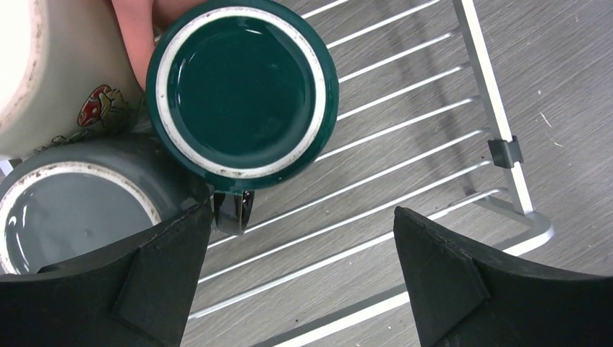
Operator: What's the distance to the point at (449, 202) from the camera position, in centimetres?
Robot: Around 27.9 cm
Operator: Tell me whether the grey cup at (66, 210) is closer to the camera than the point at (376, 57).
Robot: Yep
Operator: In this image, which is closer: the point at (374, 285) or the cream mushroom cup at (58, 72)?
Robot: The cream mushroom cup at (58, 72)
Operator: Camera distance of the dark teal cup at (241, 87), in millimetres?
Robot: Around 128 mm
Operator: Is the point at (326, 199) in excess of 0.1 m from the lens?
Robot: Yep
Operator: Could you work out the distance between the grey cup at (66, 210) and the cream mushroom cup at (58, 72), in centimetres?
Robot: Around 5.6 cm
